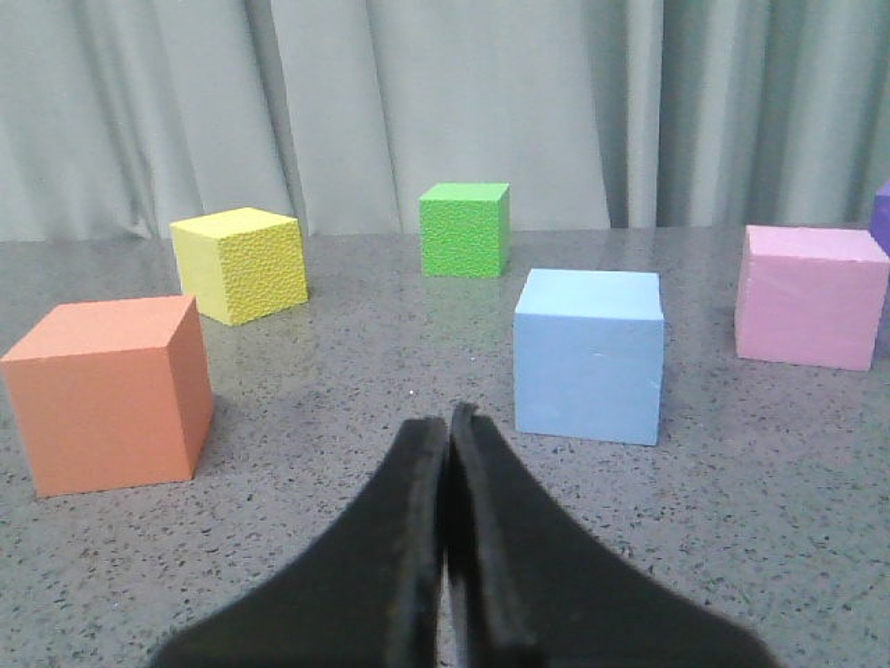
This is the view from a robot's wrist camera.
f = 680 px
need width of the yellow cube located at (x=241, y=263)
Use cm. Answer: About 8.4 centimetres.
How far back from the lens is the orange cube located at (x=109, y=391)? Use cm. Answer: About 26.7 centimetres.
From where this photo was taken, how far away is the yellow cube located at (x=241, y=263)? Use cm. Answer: About 43.9 centimetres.
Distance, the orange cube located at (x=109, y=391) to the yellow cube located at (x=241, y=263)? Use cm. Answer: About 18.2 centimetres.
